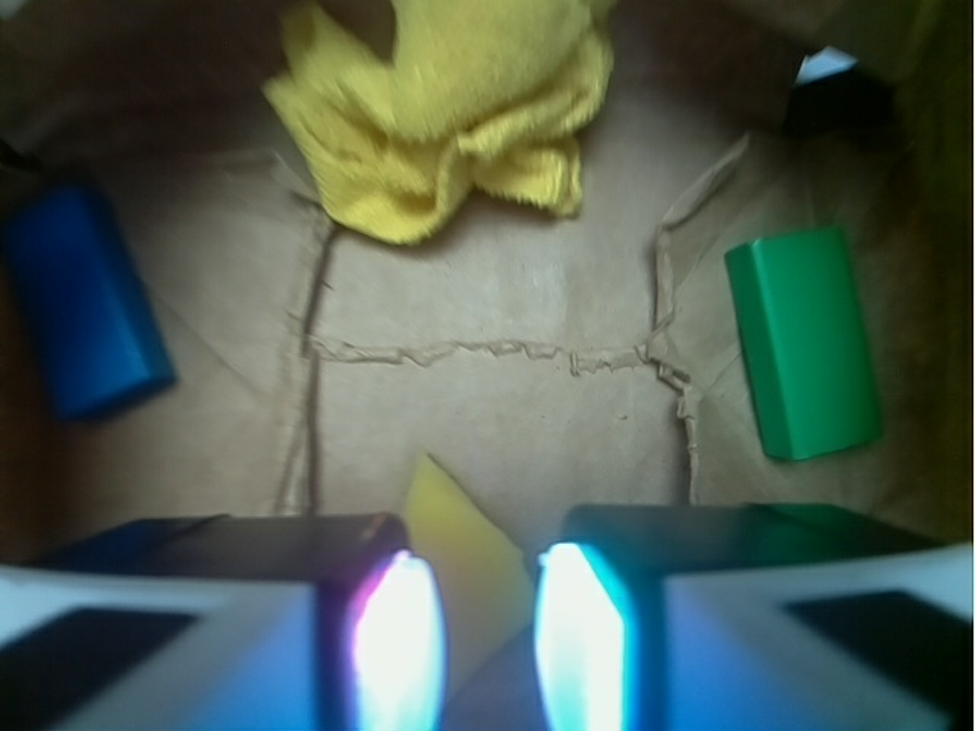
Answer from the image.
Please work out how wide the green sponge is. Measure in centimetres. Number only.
3.4

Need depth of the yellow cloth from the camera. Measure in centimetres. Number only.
11.3

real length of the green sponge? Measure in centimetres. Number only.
6.2

